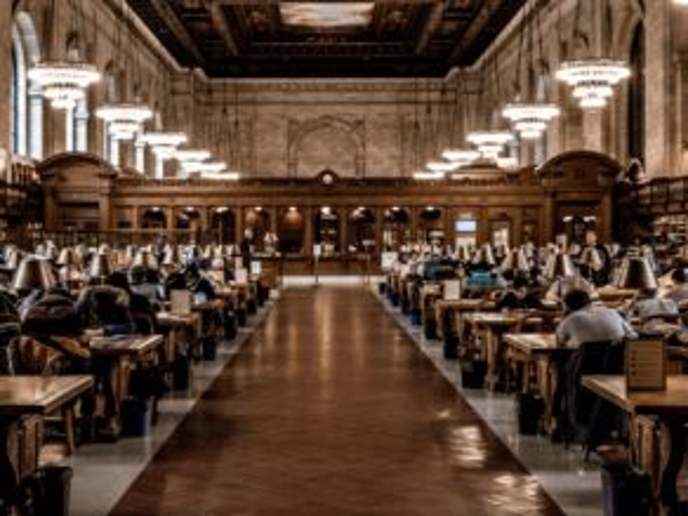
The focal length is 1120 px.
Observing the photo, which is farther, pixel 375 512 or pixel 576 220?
pixel 576 220

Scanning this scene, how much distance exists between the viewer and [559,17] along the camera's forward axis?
110 feet

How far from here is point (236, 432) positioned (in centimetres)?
887

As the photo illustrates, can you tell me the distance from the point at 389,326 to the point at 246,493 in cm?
1213

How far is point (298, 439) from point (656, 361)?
3562 mm

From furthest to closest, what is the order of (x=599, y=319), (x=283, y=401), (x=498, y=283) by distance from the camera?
(x=498, y=283)
(x=283, y=401)
(x=599, y=319)

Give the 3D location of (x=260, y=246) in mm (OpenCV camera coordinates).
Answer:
(-2707, -385, 36313)

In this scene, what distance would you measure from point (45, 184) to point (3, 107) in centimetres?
474

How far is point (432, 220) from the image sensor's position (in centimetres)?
3656

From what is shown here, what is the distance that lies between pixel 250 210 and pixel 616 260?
58.4 ft

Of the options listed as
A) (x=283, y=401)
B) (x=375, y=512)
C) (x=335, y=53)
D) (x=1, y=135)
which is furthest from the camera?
(x=335, y=53)

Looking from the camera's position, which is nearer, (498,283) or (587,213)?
(498,283)

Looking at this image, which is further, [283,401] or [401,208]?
[401,208]

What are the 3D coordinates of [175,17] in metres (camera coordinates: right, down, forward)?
(-5.33, -7.60, 35.24)

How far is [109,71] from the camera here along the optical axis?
117 feet

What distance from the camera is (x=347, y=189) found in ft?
117

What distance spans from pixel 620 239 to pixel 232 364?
65.9 ft

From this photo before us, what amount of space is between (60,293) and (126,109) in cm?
1574

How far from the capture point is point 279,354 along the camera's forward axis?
47.5 ft

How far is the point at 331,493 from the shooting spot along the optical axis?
675cm

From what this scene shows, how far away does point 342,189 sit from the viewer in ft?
117

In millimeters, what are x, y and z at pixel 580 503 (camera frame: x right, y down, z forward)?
(1349, 1395, 6476)

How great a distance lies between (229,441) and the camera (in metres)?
8.46
